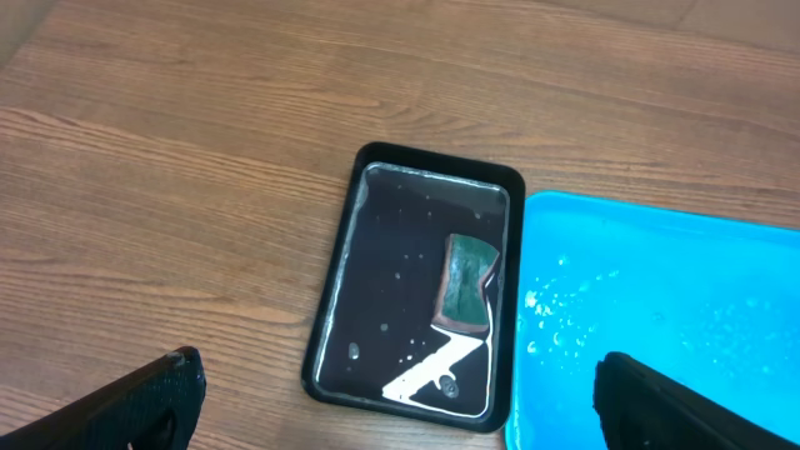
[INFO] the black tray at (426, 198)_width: 19 cm
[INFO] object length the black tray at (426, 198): 27 cm
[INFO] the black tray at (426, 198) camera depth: 46 cm
